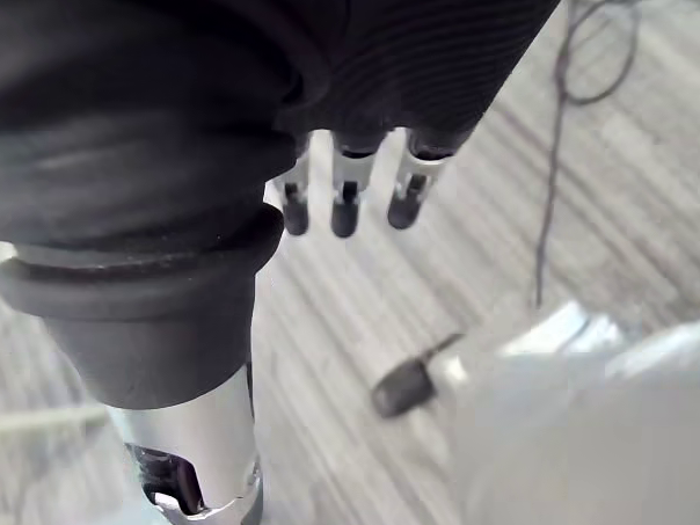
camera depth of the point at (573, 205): 58.4 centimetres
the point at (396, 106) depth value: 8.6 centimetres
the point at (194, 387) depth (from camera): 6.5 centimetres
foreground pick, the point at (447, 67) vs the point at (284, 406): The point at (447, 67)
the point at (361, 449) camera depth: 58.3 centimetres
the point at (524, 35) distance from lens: 7.4 centimetres
